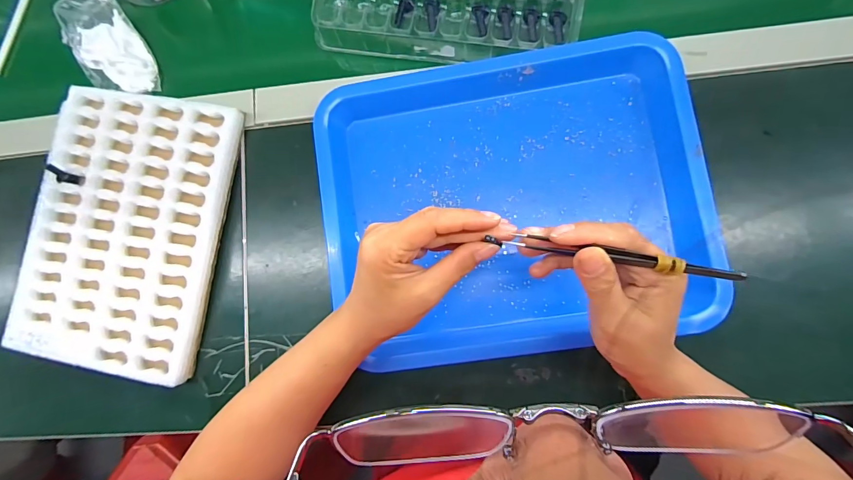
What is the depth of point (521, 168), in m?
0.341
